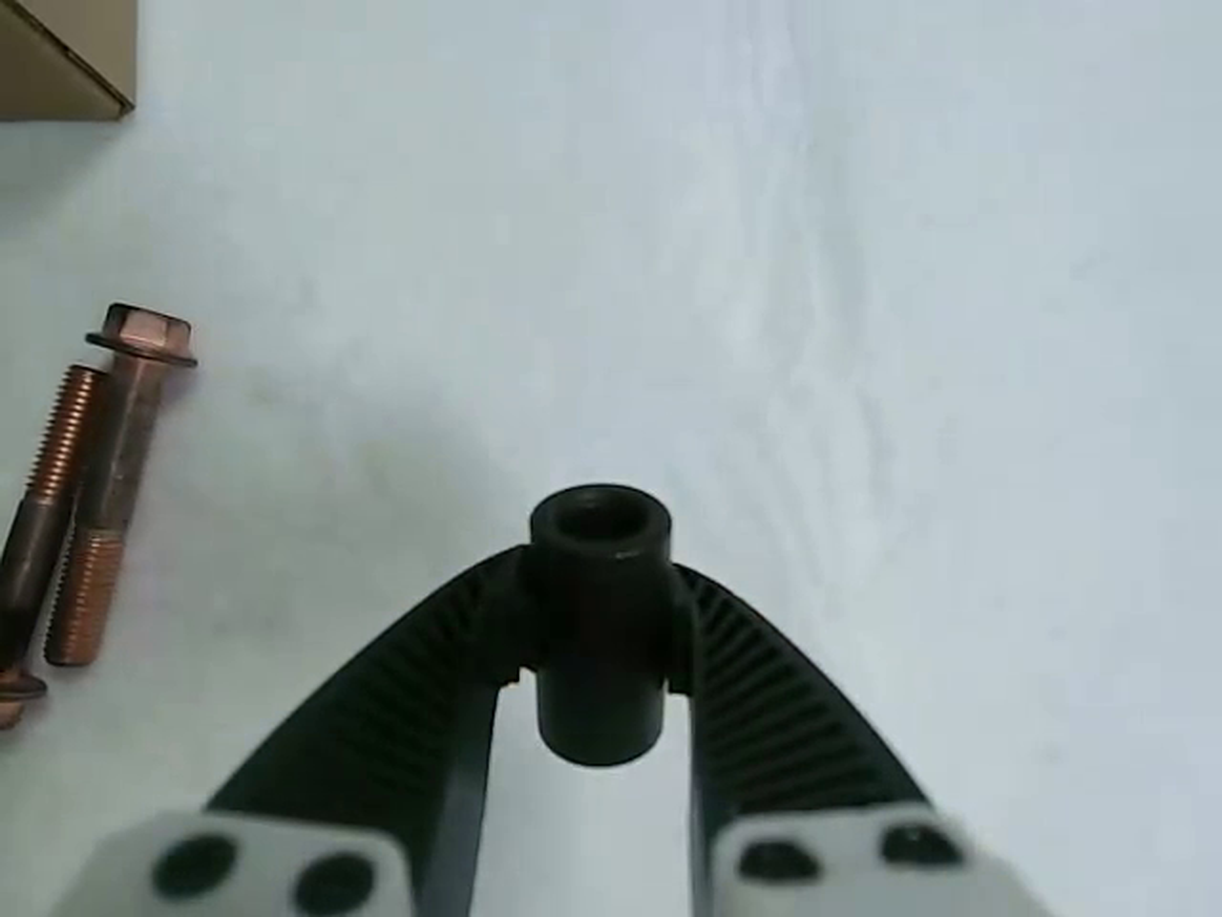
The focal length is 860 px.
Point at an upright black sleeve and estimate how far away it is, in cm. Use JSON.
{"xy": [602, 612], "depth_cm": 12.1}
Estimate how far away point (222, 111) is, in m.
0.188
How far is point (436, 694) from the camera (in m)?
0.101
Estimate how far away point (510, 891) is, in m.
0.178
